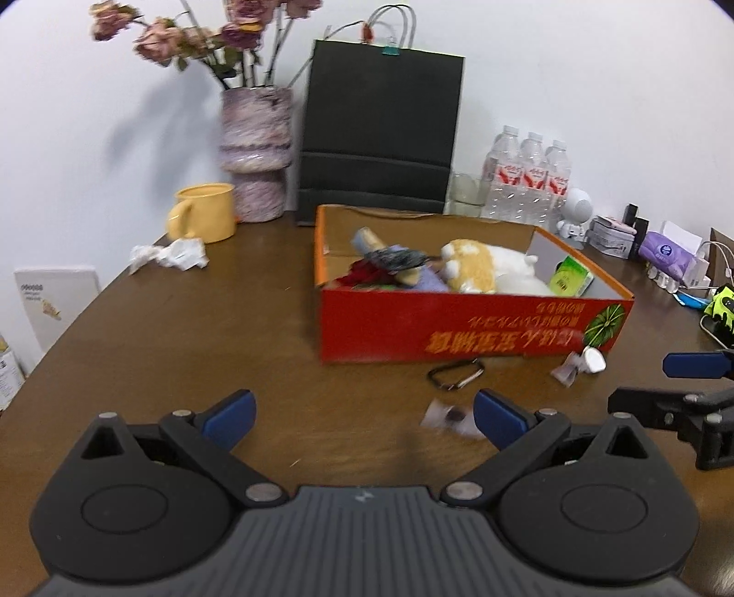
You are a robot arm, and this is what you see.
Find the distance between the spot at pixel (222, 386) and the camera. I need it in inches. The camera is 9.6 in from the spot at pixel (222, 386).
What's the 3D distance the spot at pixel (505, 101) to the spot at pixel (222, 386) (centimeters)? That's roughly 71.8 cm.
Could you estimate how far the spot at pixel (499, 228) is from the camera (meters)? Approximately 0.472 m.
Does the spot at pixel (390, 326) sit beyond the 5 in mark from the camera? yes
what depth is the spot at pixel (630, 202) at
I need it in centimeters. Around 69.4 cm.
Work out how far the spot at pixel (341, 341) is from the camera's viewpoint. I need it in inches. Around 10.5 in.
